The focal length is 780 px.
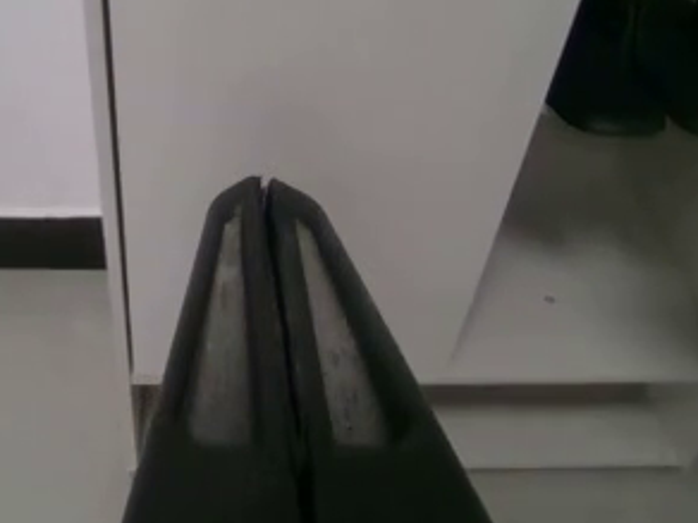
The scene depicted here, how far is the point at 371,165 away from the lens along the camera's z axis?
1.668 feet

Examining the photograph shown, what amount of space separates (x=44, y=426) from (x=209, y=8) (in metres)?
0.507

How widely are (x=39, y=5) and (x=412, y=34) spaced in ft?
1.325

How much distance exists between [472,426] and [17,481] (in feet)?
1.464

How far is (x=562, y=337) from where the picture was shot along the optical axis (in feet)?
2.449

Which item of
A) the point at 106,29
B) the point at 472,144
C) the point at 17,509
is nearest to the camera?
the point at 106,29

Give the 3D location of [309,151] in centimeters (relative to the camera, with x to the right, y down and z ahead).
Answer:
(-2.6, -6.8, 48.9)

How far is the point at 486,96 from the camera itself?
0.490 m

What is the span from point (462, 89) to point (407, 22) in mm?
60

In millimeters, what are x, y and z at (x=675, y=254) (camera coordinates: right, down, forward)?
(306, -8, 827)

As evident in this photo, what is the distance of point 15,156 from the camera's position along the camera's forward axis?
2.563 ft

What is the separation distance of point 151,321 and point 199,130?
17.3 centimetres

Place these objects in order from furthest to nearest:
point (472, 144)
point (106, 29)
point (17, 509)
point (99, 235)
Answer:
point (99, 235), point (17, 509), point (472, 144), point (106, 29)

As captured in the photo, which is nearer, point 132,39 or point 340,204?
point 132,39

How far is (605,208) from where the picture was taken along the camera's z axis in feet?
2.862

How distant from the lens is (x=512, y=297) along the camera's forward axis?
0.769 m

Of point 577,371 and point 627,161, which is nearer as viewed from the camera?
point 577,371

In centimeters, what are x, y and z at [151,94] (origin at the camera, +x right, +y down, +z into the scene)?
(-11.3, -9.6, 43.5)

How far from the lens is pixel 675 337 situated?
0.765m

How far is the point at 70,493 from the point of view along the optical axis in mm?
707

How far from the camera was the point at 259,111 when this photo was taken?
460 mm

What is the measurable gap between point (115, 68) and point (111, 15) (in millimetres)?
32
